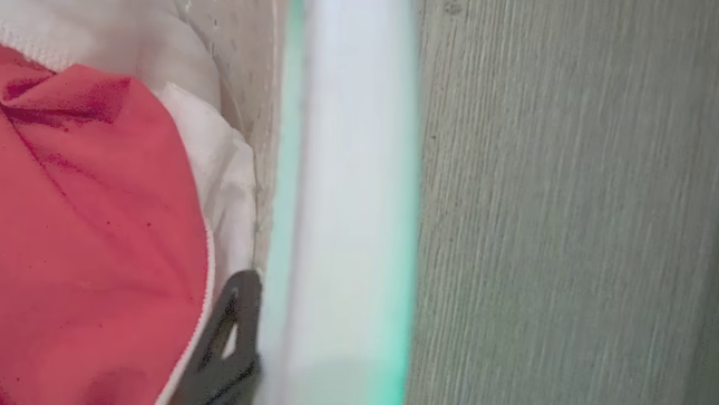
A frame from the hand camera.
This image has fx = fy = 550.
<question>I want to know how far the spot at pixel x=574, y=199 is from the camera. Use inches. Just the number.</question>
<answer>9.2</answer>
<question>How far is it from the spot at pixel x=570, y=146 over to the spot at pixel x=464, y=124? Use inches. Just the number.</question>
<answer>1.6</answer>
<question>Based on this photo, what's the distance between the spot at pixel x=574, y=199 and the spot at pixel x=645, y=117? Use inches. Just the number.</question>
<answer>1.7</answer>
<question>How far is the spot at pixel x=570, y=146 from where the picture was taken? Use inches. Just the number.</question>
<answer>9.2</answer>
